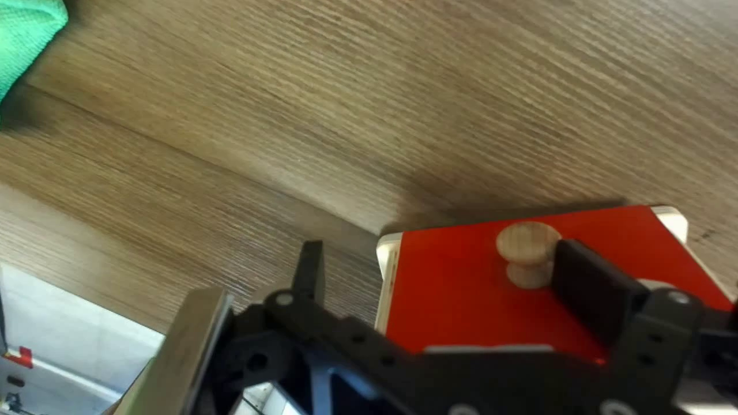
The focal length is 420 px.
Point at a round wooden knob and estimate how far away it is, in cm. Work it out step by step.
Location: (528, 245)
Edge pixels: (516, 285), (533, 221)
Size in the image = √((533 - 516)² + (285 - 221)²) = 66 px
Physical size ≈ 2.8 cm
Distance from the camera = focal length · physical size / size in the image = 420 · 2.8 / 66 = 17.8 cm
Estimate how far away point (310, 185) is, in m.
0.233
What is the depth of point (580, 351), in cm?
13.6
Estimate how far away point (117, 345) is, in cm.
146.5
